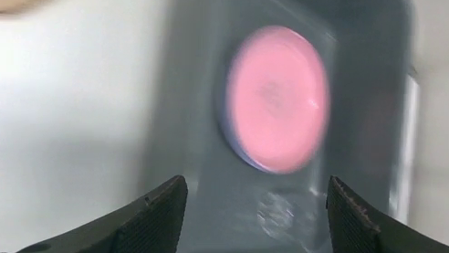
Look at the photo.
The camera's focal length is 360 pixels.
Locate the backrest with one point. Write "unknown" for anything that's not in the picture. unknown
Find the bin and give the pixel. Write "unknown" for anything that's not in the picture. (205, 101)
